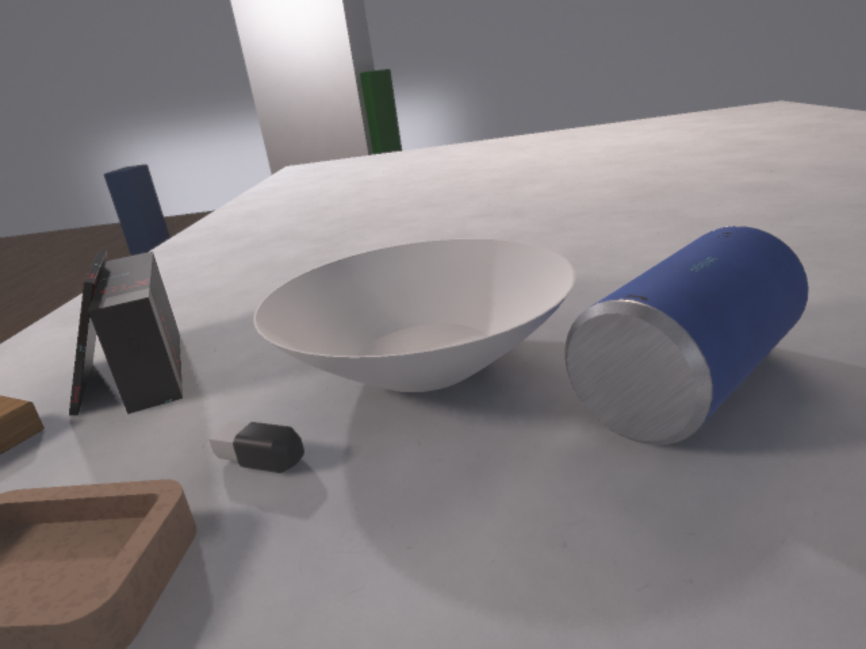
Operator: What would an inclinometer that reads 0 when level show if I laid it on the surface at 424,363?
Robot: 50 degrees.
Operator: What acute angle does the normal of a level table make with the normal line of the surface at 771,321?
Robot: 80 degrees.
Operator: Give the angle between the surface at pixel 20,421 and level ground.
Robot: 90 degrees.
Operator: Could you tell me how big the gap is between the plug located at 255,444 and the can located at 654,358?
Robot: 126 mm.
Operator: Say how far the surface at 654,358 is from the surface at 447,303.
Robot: 182 mm.
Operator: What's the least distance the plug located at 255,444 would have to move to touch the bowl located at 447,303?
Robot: 31 mm.
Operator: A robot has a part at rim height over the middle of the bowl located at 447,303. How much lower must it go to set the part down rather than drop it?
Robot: 43 mm.
